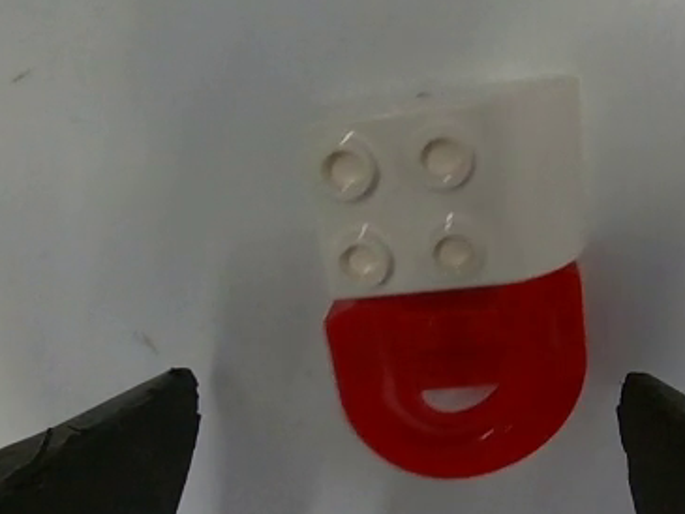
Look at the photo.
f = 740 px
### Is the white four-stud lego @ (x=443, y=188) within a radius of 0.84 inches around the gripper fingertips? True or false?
False.

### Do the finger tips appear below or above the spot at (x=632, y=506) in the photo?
Above.

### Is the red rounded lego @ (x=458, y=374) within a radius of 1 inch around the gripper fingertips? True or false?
True.

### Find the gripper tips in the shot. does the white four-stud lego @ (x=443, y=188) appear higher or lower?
Higher.

